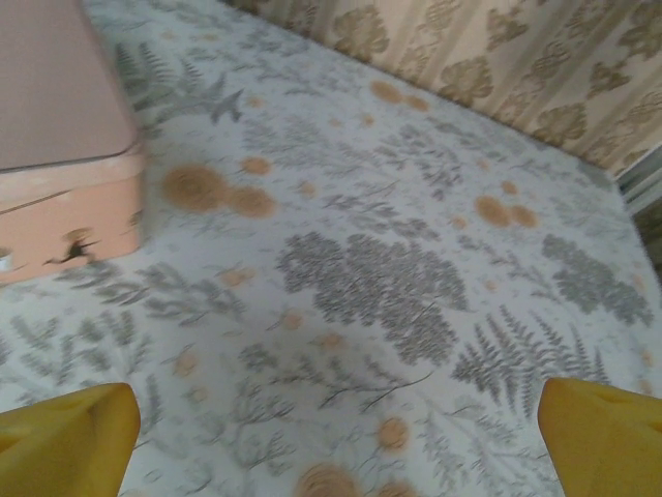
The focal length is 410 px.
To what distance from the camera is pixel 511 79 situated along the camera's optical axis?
482 millimetres

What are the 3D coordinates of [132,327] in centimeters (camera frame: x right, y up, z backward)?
(-11.3, -4.5, -22.6)

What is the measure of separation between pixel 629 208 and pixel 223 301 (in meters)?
0.578

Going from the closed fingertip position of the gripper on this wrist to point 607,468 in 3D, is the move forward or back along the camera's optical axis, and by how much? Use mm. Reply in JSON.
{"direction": "back", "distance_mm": 21}

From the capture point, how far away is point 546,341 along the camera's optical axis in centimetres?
33.1

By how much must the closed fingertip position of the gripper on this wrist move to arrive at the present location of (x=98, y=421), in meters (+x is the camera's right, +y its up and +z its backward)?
(-0.048, 0.001, 0.014)

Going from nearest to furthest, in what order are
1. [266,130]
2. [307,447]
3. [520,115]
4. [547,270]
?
[307,447]
[266,130]
[547,270]
[520,115]

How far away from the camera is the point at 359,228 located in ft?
1.079

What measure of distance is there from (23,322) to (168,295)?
72 millimetres

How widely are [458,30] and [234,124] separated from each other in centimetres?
28.4

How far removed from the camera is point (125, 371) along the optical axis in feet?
0.698

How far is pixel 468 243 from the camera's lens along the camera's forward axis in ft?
1.195

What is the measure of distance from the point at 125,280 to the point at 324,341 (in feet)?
0.417

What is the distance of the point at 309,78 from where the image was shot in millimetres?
423

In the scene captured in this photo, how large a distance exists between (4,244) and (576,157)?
0.621m

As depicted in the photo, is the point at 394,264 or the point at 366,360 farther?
the point at 394,264

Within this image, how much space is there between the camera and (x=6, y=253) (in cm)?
19.5

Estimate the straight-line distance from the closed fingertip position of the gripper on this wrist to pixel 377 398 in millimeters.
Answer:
172

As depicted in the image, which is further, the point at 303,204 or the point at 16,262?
the point at 303,204

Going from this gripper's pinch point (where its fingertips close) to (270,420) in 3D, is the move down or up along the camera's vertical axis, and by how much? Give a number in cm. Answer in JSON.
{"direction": "down", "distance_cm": 6.0}

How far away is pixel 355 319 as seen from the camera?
28.0cm

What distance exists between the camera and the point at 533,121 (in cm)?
52.1

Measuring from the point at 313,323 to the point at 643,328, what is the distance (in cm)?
33.5

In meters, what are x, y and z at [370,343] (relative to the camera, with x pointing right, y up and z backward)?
(0.025, -0.064, -0.273)

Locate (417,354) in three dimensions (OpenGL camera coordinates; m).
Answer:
(0.058, -0.074, -0.281)

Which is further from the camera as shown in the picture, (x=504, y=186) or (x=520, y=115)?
(x=520, y=115)

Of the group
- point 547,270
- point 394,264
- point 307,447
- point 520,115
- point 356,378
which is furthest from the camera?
point 520,115
